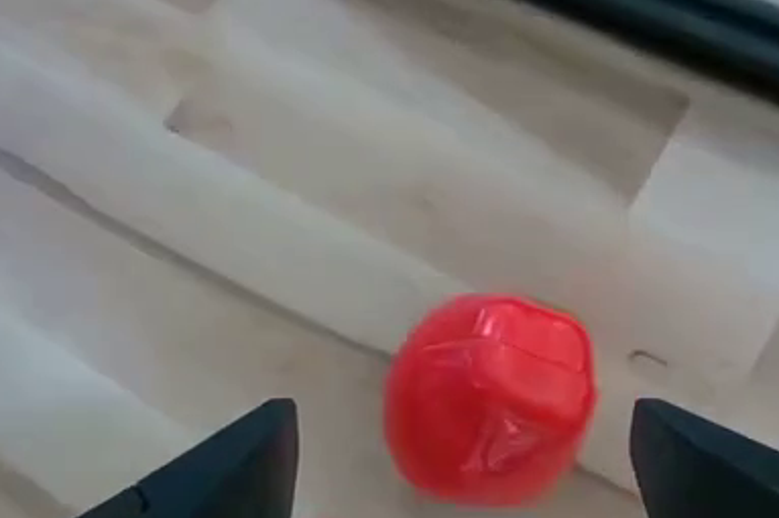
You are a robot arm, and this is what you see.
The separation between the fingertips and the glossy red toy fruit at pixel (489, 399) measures 5 cm.
